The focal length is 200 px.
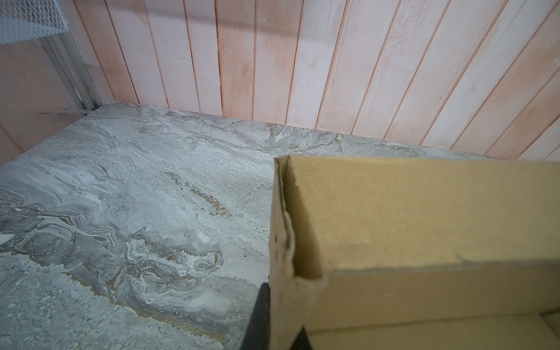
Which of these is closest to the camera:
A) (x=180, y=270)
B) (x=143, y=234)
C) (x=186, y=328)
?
(x=186, y=328)

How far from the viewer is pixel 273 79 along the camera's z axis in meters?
0.37

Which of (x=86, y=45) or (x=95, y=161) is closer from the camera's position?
(x=95, y=161)

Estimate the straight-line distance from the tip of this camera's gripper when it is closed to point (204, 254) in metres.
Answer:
0.14

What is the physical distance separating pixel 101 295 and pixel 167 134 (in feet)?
0.82

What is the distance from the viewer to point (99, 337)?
155mm

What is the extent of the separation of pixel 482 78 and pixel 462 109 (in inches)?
1.98

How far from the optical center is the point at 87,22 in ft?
1.14

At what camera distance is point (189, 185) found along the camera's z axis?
0.897 ft

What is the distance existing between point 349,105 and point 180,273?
380 millimetres

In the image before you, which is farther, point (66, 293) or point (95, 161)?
point (95, 161)

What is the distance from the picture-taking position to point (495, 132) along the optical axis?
386 millimetres

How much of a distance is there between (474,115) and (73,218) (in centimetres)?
64.6

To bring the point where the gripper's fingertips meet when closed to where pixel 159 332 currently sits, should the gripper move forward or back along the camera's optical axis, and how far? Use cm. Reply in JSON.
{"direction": "forward", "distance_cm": 6.6}

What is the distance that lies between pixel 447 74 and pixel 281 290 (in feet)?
1.49

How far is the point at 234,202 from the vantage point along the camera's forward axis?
260mm

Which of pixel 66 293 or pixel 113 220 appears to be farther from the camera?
pixel 113 220

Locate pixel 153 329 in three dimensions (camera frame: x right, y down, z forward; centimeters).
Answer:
(-10.0, 11.5, 16.1)

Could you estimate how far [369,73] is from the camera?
1.149 feet

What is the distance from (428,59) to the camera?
12.96 inches

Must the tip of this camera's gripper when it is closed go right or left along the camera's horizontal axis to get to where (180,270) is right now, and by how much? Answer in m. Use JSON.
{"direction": "left", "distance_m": 0.092}

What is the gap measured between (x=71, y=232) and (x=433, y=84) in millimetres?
564

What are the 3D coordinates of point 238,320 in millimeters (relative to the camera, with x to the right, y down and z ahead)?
(-31, 114, 171)

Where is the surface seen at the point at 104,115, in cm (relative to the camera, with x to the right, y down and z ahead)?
(-32.5, -11.6, 37.7)

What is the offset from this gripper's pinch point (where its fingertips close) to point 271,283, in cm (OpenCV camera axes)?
(0.0, -1.3, -1.6)

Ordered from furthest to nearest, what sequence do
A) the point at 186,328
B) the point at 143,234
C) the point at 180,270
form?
the point at 143,234
the point at 180,270
the point at 186,328

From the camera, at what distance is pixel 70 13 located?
0.34 meters
